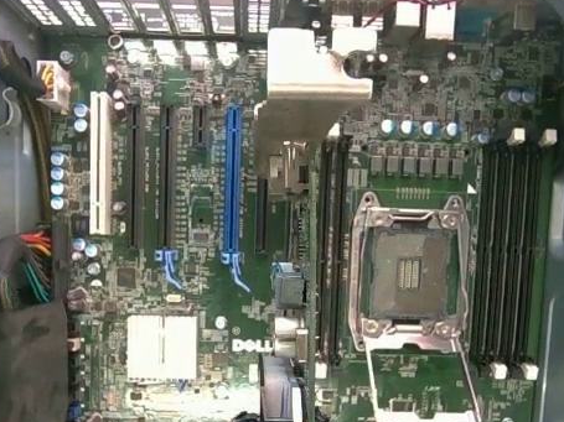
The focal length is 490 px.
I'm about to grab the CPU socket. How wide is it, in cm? About 7.5 centimetres.
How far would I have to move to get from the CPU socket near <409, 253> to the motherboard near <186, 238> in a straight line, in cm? About 14.4 centimetres.
